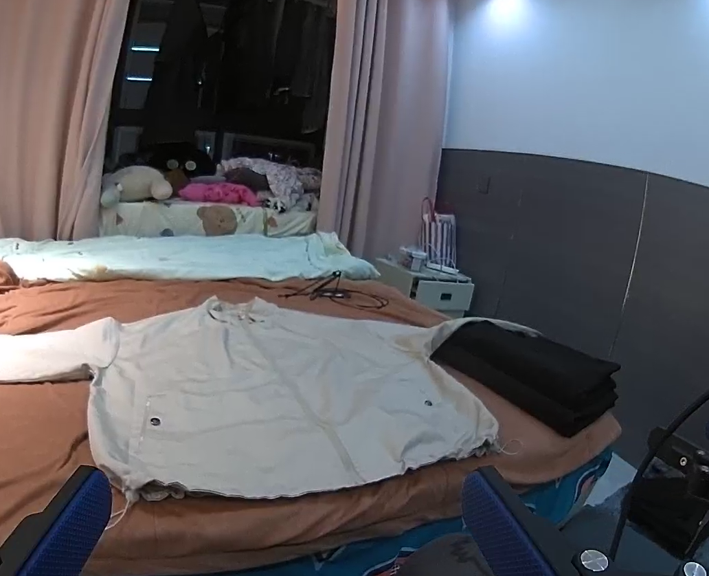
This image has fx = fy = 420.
Query: Checking: how far is the spot at pixel 442,159 from my camera right now? Give it in meters. Answer in JSON.
Result: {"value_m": 2.46}
Query: How far off is the spot at pixel 464,289 from whoever took this picture? Give it in meters. Answer in JSON.
Result: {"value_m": 2.15}
Query: delta depth the spot at pixel 492,16 vs the spot at pixel 192,449? Give it in meters. Answer in JSON.
Result: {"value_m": 1.56}
Query: Which is nearer in depth, the spot at pixel 131,73 or the spot at pixel 215,285? Answer in JSON.
Result: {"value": "spot at pixel 215,285"}
